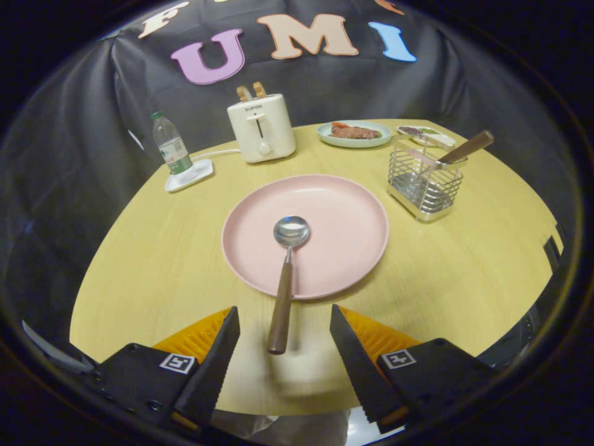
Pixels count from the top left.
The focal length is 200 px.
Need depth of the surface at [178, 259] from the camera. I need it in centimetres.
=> Approximately 26.6 cm.
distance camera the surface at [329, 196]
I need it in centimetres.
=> It's roughly 30.9 cm from the lens.
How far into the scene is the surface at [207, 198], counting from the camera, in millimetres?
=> The surface at [207, 198] sits about 385 mm away.
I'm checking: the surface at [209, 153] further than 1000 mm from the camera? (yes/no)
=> no
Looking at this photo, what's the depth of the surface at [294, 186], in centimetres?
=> About 32.8 cm from the camera.
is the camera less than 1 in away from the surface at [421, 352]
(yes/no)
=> no
